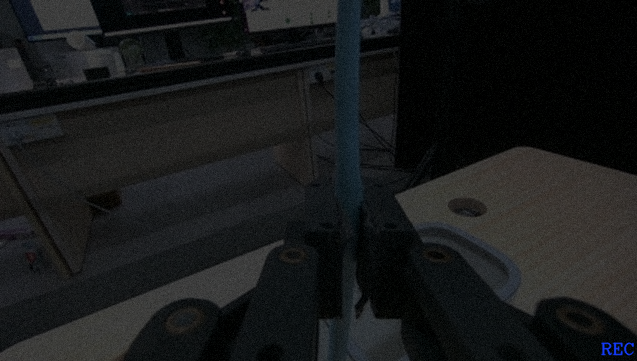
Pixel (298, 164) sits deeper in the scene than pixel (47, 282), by 1.7 ft.
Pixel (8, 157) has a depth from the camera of 3.4 ft.
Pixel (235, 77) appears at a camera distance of 4.5 ft.
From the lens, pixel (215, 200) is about 5.9 ft away.
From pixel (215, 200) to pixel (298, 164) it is 1.6 ft.
